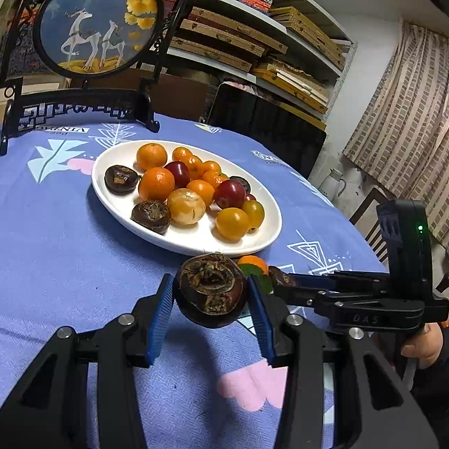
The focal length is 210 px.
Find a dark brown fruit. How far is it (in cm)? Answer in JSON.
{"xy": [211, 296], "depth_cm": 10.3}
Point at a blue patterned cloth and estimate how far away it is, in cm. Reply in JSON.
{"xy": [33, 256], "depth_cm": 14.1}
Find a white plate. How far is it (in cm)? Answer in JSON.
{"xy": [121, 155], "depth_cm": 27.9}
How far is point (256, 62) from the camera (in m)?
1.126
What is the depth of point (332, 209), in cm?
47.2
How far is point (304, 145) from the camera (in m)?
1.472
